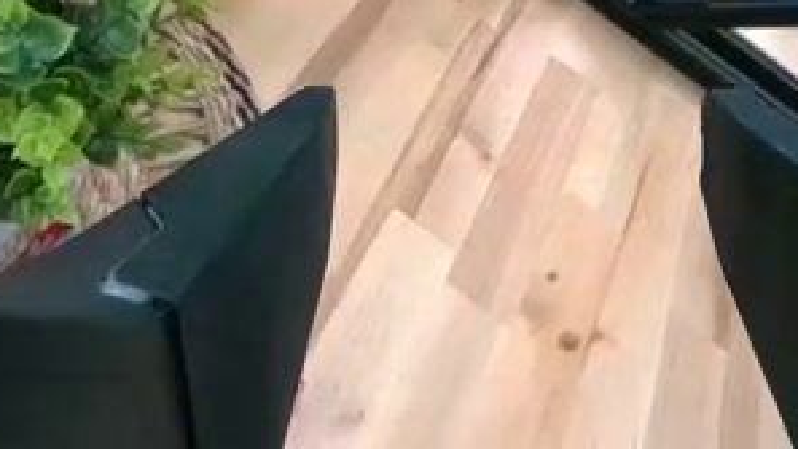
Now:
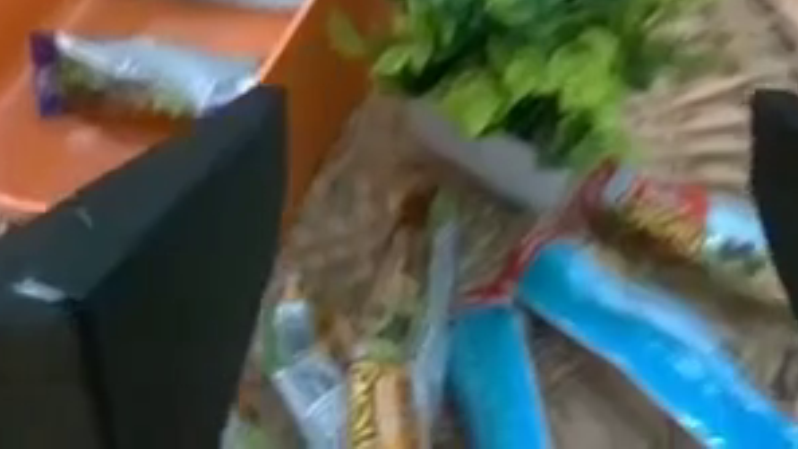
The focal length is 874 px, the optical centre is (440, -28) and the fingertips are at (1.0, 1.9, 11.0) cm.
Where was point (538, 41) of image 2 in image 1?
[13, 95]
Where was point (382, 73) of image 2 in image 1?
out of view
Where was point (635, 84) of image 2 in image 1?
[97, 155]
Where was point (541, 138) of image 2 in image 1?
out of view
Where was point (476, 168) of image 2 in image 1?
out of view
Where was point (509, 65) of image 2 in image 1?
out of view
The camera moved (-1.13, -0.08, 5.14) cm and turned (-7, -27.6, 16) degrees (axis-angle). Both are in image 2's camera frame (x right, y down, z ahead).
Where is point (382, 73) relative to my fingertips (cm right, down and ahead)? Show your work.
Same point in image 1: out of view, so can't triangulate
Depth by eye ~ 27.8 cm
Right of the camera = (x - centre x) * depth / focal length = (382 - 440) * 27.8 / 874 = -1.8 cm
Down from the camera = (y - centre y) * depth / focal length = (73 - (-28)) * 27.8 / 874 = 3.2 cm
Offset = (right, down, depth) - fingertips = (-1.8, 3.2, 27.8) - (1.0, 1.9, 11.0) = (-2.8, 1.3, 16.8) cm
Between the fingers? no
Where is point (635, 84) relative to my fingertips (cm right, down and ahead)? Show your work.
Same point in image 1: (97, 155)
Lens distortion: small
Corrected for the turn = (97, 155) rotated by (7, 27.6, -16) degrees = (576, 62)
Disparity in x = 576 - 635 = -59 px
Pixels from centre = 576 - 440 = 136 px
Depth = (focal length * move right - pixels from centre * move ahead) / disparity = (874 * (-1.13) - 136 * 5.14) / (-59) = (-987.62 - 699.04) / (-59) = -1686.66 / (-59) = 28.6 cm
Right of the camera = (x - centre x) * depth / focal length = (635 - 440) * 28.6 / 874 = 6.4 cm
Down from the camera = (y - centre y) * depth / focal length = (84 - (-28)) * 28.6 / 874 = 3.7 cm
Offset = (right, down, depth) - fingertips = (6.4, 3.7, 28.6) - (1.0, 1.9, 11.0) = (5.4, 1.8, 17.6) cm
Between the fingers? no
